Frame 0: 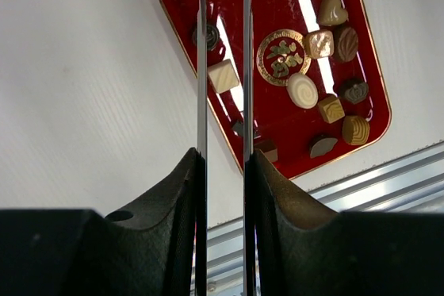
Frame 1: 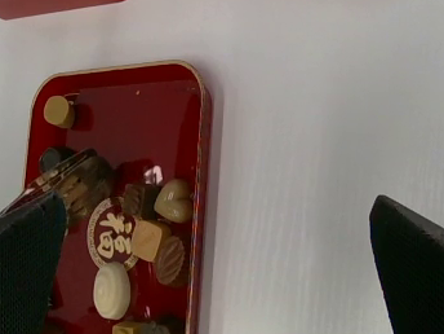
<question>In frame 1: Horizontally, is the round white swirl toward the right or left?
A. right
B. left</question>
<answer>B. left</answer>
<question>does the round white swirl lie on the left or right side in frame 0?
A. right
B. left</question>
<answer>A. right</answer>
